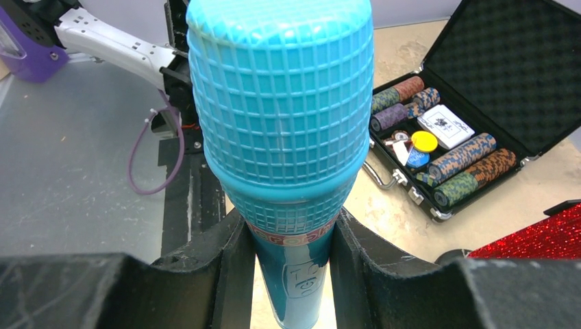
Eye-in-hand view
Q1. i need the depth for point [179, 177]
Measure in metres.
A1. 0.573

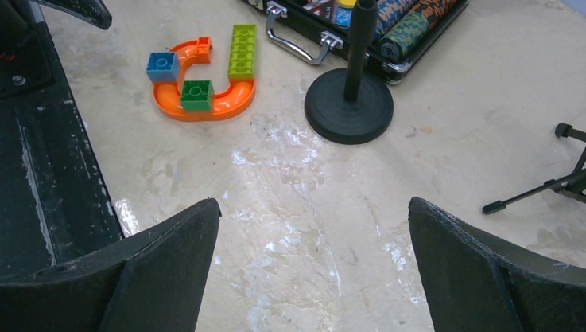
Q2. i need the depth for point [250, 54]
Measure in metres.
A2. 0.452

